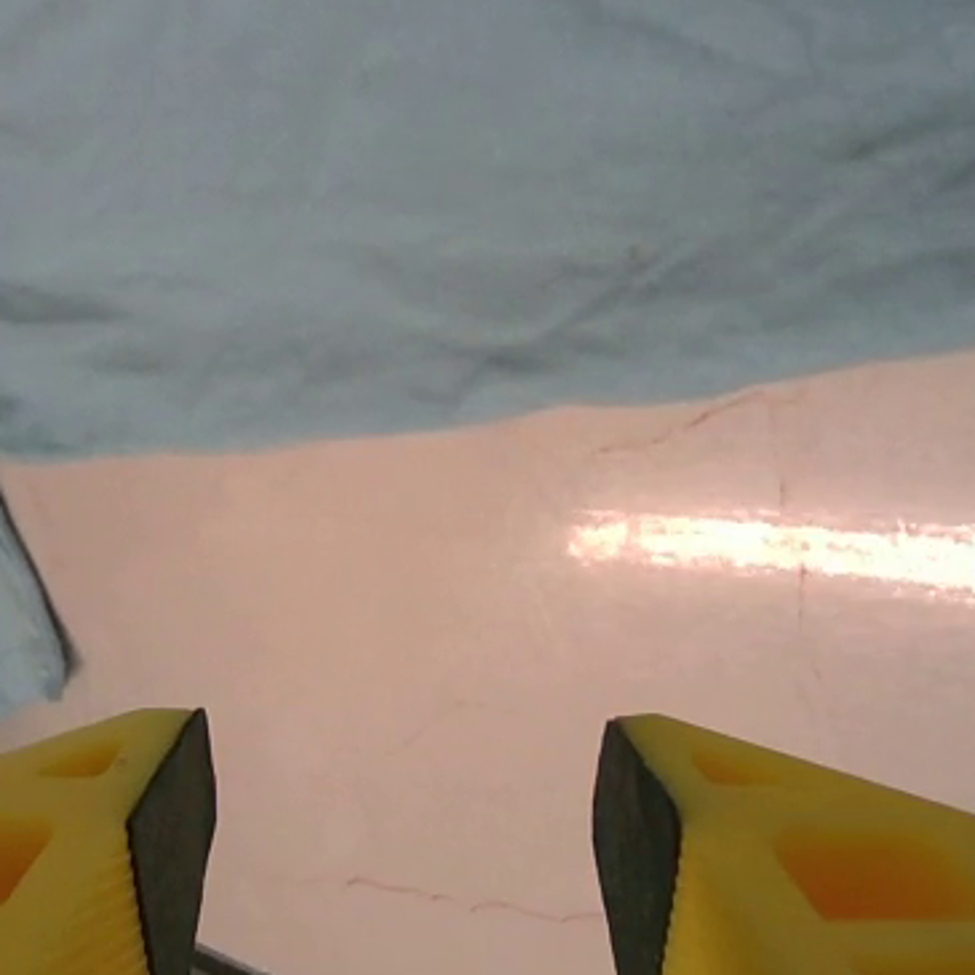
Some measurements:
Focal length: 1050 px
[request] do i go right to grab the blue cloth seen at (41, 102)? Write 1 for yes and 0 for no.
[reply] 0
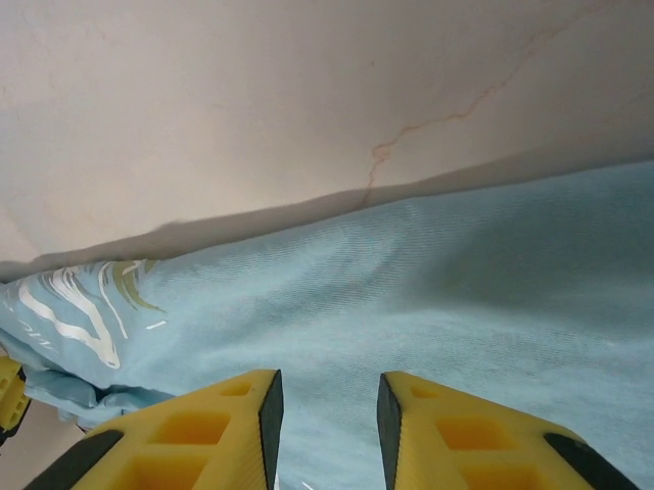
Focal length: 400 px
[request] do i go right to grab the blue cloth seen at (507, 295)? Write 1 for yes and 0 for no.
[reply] 1
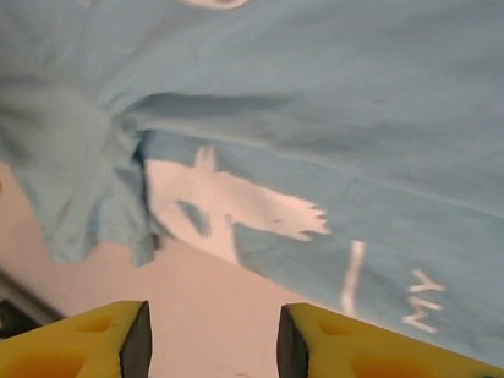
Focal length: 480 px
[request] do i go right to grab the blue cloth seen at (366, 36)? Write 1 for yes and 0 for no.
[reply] 1
